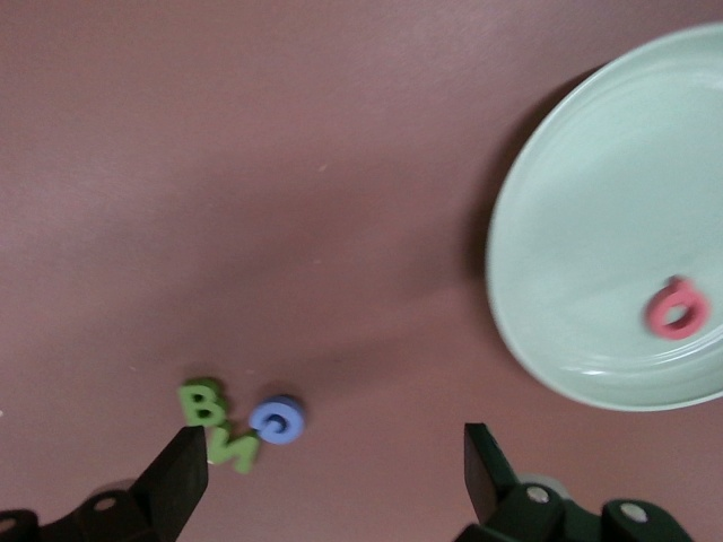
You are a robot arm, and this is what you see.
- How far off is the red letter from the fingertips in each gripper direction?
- right: 19.4cm, then up: 2.7cm, then forward: 9.0cm
